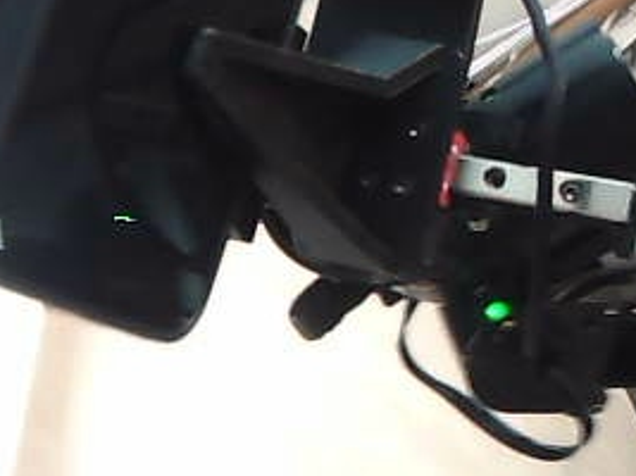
Is the spot at pixel (591, 203) nearer than 30 inches to the camera or not?
Answer: yes
Depth reading at the spot at pixel (222, 451) in inches? Tell me briefly.
Answer: That's 84.3 inches.
Give the depth of the spot at pixel (337, 91) relative to the camera. Answer in inches. Tell me briefly.
Answer: Estimated at 10.6 inches.
Find the depth of the spot at pixel (489, 358). Answer in inches. Tell me briefly.
Answer: That's 15.4 inches.
